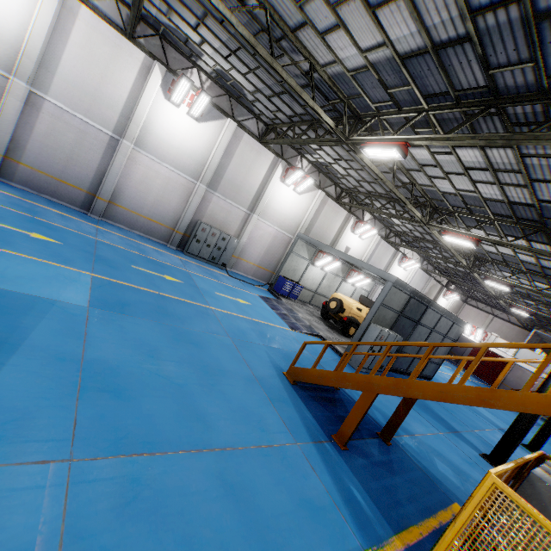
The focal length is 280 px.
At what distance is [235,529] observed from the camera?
357cm

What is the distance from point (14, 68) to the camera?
10.9 m

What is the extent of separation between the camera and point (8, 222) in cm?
852

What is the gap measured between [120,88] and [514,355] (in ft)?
114

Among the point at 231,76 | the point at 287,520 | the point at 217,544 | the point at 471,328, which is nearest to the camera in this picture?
the point at 217,544

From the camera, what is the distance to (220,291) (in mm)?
13195

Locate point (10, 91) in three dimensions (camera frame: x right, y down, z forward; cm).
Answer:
(-1052, -730, 1095)

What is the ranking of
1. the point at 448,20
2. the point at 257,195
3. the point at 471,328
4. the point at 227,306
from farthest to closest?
1. the point at 471,328
2. the point at 257,195
3. the point at 227,306
4. the point at 448,20

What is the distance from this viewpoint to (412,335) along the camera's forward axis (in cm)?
1513

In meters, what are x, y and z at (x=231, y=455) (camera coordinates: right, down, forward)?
(-0.74, 3.03, 4.62)

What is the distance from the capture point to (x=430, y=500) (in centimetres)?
627

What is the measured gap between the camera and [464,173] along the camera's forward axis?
10734mm

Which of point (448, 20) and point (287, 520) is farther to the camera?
point (448, 20)

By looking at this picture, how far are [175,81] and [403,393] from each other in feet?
53.2

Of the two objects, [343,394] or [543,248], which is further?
[543,248]

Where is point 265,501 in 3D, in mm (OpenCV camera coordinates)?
(-150, 3416, 4164)

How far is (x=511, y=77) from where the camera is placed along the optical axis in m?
6.18

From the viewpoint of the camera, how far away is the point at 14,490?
9.34 feet

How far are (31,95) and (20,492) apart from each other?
1496 cm

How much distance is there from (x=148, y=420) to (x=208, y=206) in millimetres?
14005

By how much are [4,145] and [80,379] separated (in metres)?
12.8

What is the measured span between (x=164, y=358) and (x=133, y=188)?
11.6 m

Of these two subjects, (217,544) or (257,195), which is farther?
(257,195)
